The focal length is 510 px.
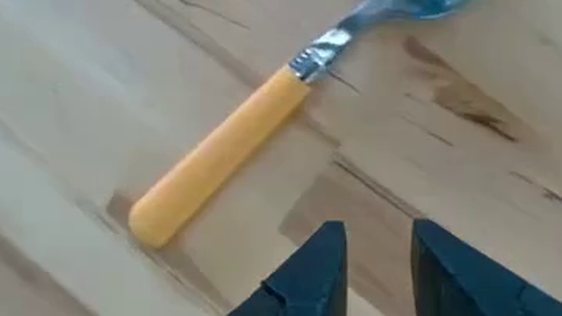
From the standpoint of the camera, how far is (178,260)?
0.219 meters

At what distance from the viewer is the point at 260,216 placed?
7.97 inches

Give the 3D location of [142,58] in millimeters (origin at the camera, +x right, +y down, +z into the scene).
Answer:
(-53, -39, 205)

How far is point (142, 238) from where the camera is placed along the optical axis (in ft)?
0.715

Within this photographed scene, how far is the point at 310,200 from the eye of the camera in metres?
0.194

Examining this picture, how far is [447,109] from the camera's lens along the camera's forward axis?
0.171 m

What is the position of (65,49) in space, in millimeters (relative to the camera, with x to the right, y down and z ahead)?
(-86, -44, 216)

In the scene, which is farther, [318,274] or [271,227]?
[271,227]

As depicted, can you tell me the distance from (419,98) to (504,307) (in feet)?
0.385

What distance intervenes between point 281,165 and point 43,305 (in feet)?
0.451

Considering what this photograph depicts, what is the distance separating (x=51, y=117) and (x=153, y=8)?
0.067 metres

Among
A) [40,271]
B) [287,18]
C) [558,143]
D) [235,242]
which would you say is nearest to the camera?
[558,143]

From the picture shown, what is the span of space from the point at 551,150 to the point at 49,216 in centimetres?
20.7

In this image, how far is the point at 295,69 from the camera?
185 millimetres

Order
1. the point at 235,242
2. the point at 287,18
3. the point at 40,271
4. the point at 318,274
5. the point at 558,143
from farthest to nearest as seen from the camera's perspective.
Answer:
1. the point at 40,271
2. the point at 235,242
3. the point at 287,18
4. the point at 558,143
5. the point at 318,274

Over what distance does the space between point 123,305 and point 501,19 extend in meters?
0.193

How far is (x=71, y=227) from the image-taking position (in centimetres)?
23.3

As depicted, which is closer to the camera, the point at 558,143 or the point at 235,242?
the point at 558,143

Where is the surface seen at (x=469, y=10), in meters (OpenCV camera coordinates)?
(0.062, -0.049, 0.163)

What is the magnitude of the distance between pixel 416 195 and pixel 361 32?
0.201 ft

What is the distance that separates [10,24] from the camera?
22.2 centimetres

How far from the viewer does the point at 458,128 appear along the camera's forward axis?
0.171 meters
